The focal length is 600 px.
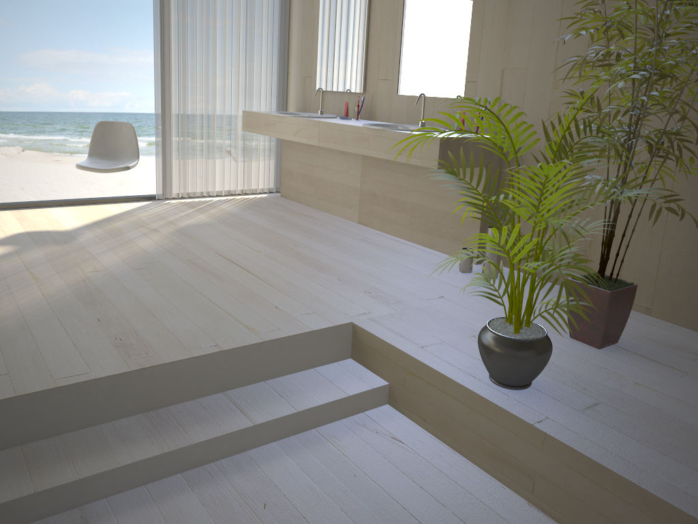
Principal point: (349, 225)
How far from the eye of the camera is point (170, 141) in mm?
4933

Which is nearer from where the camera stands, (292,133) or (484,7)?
(484,7)

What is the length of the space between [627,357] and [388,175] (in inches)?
87.0

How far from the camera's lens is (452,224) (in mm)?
3809

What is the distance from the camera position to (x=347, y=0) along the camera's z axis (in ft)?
15.3

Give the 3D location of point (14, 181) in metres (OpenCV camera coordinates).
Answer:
(-7.51, -1.00, 13.55)

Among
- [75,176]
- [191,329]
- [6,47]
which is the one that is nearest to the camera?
[191,329]

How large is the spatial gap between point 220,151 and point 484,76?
249cm

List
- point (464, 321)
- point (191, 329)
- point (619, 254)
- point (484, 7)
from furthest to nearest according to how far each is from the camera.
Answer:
1. point (484, 7)
2. point (619, 254)
3. point (464, 321)
4. point (191, 329)

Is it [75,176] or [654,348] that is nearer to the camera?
[654,348]

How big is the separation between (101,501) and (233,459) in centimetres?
43

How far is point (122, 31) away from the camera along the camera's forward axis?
1387cm

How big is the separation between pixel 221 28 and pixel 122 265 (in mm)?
2530

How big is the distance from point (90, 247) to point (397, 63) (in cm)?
239

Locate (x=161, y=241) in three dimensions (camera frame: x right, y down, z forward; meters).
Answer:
(-1.18, 0.10, 3.80)

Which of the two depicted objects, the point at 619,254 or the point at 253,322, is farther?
the point at 619,254

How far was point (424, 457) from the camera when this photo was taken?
216cm

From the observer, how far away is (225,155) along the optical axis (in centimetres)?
527

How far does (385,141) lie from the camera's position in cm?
366

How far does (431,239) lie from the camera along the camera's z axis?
13.1 ft

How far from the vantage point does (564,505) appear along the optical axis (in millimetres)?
1836

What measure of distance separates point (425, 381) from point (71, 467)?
4.06 feet

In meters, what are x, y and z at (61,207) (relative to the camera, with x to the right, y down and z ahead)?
(-2.20, -0.14, 4.63)
